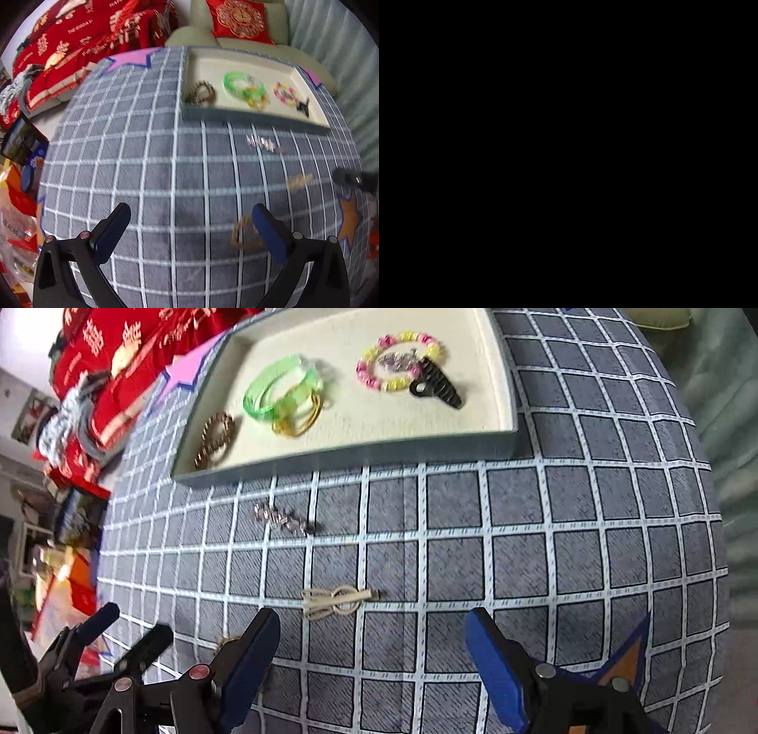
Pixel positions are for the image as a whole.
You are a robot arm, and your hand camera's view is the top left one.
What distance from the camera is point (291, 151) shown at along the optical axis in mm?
188

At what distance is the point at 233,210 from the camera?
0.161 metres

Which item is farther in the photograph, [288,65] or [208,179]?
[288,65]

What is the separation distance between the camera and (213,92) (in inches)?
8.72

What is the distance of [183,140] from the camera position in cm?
19.3

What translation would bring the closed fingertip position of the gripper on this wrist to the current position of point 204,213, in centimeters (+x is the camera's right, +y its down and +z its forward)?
(1.5, 2.4, 3.0)

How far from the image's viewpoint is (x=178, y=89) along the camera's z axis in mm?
230

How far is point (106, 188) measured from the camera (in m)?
0.170

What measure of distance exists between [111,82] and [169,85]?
13.9cm

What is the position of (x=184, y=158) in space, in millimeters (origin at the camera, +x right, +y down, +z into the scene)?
(-8, -4, 184)

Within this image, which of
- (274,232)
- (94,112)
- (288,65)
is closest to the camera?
(274,232)

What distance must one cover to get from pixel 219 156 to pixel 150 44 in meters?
0.735

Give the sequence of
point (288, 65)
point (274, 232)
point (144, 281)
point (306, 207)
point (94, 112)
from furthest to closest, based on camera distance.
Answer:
point (288, 65) > point (94, 112) > point (306, 207) > point (144, 281) > point (274, 232)

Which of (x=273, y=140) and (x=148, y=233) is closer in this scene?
(x=148, y=233)

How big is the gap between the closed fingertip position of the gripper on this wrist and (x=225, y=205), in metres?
0.054

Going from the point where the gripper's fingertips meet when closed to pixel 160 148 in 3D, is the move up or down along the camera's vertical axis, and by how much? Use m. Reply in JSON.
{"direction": "up", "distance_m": 0.053}

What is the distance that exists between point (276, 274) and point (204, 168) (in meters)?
0.181

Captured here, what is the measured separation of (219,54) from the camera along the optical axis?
0.267 metres

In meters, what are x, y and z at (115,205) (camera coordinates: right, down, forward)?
(-0.096, 0.055, 0.163)

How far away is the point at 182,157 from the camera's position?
18.5 centimetres

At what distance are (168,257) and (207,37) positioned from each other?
703 mm

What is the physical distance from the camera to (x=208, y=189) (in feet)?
0.559

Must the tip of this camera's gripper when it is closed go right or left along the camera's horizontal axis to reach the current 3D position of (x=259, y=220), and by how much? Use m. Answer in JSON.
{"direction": "right", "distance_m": 0.047}

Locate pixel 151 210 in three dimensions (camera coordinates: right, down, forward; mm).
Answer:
(-47, 57, 162)

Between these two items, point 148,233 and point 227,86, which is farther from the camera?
point 227,86

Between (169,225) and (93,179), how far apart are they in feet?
0.416

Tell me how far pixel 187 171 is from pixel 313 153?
21.6 cm
